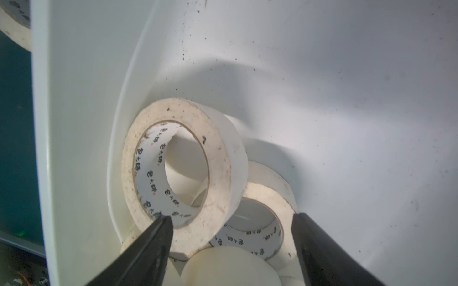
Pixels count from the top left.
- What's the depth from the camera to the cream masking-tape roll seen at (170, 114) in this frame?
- About 124 mm.
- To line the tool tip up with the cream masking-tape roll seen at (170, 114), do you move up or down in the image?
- Up.
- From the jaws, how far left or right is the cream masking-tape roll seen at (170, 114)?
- 45 mm to the left.
